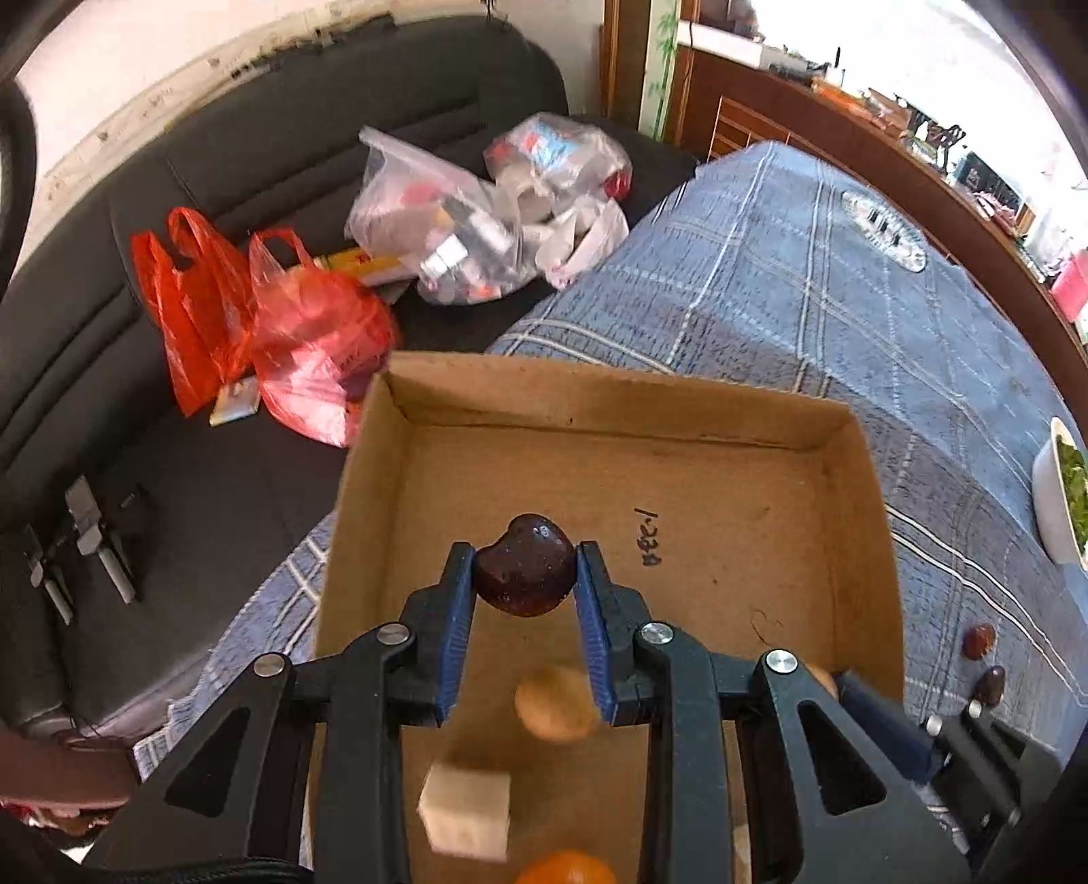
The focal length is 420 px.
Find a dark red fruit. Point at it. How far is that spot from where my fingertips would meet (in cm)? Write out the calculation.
Where the fingertips would meet: at (522, 555), depth ≈ 13.1 cm
Dark red fruit: at (525, 568), depth ≈ 10.7 cm
Ahead = object depth - fingertip depth = 10.7 - 13.1 = -2.4 cm
Right of the fingertips ≈ 0.1 cm
Down from the fingertips ≈ -0.2 cm
Total distance = √(ahead² + right² + down²) = √((-2.4)² + 0.1² + (-0.2)²) = 2.4 cm
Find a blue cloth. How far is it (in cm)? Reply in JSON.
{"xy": [817, 284], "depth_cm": 23.3}
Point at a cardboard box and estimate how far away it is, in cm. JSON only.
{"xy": [863, 517], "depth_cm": 13.5}
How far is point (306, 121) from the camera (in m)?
0.530
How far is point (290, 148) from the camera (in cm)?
54.2
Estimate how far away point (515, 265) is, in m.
0.592
